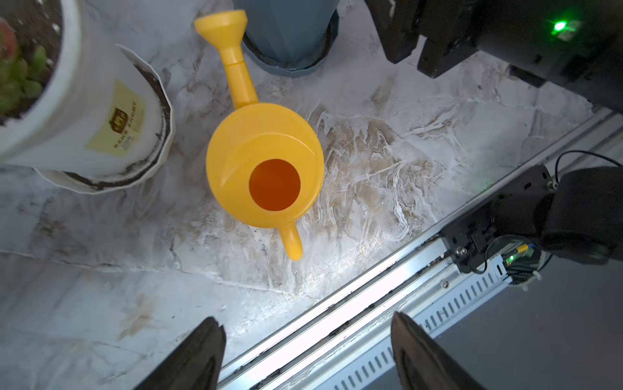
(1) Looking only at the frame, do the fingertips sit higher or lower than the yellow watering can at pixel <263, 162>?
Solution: Lower
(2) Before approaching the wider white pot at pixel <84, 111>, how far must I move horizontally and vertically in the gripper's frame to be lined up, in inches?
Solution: Left by 6.5in / up by 2.9in
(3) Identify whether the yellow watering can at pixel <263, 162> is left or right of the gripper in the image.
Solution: Left
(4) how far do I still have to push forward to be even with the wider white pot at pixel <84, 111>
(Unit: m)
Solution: 0.109m
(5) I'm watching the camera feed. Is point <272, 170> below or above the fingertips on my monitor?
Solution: Above
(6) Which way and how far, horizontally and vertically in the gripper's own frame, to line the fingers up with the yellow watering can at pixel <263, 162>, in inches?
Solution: Left by 1.4in / up by 1.5in
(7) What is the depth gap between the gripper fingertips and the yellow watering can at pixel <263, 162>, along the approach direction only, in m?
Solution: 0.101m
